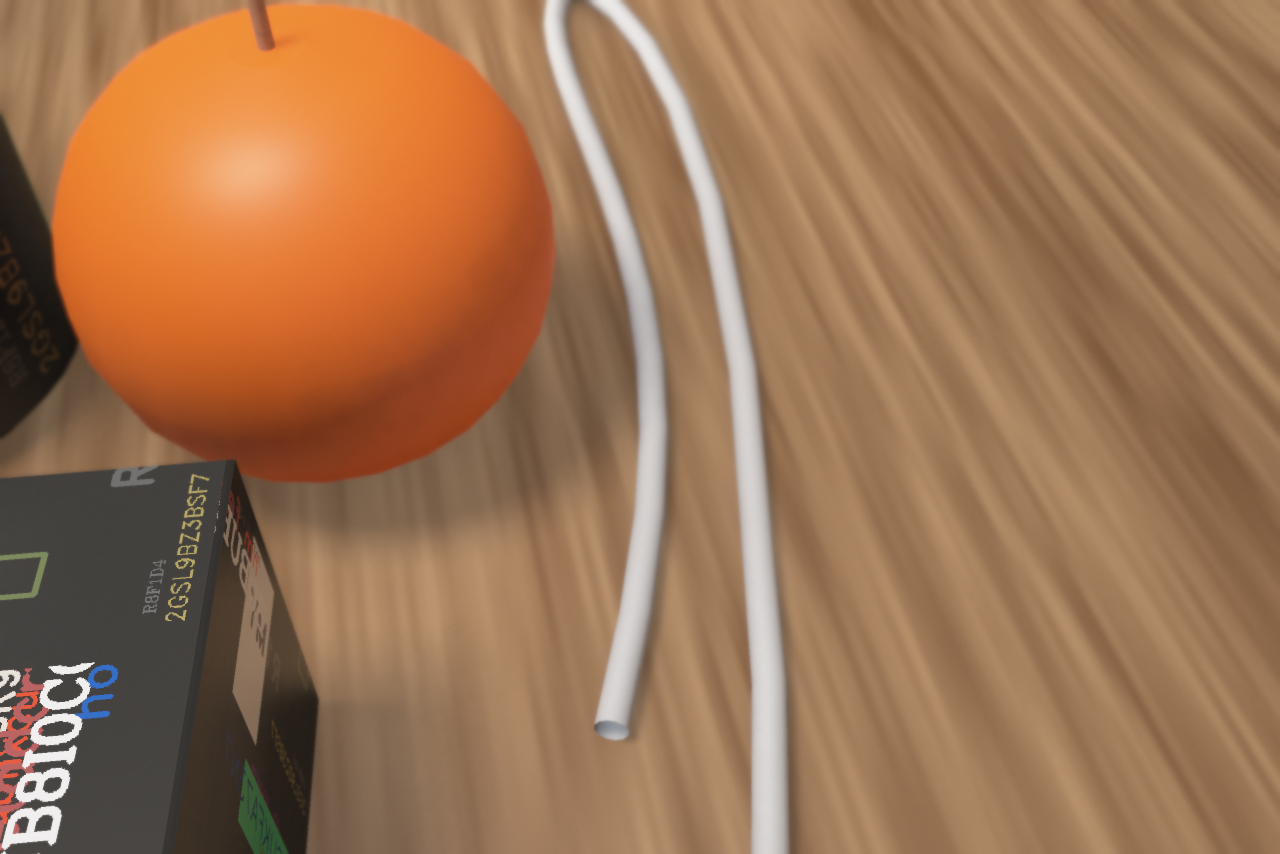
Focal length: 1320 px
Q: I want to know how far pixel (409, 95) is from the camera.
[A] 125 mm
[B] 191 mm
[C] 81 mm
A: B
Q: Say which is more distant from the camera: pixel (1187, 236) or pixel (215, 236).
[A] pixel (1187, 236)
[B] pixel (215, 236)
A: A
Q: Along the viewing direction, how far away is pixel (154, 682)?
[A] 49 mm
[B] 137 mm
[C] 82 mm
A: B
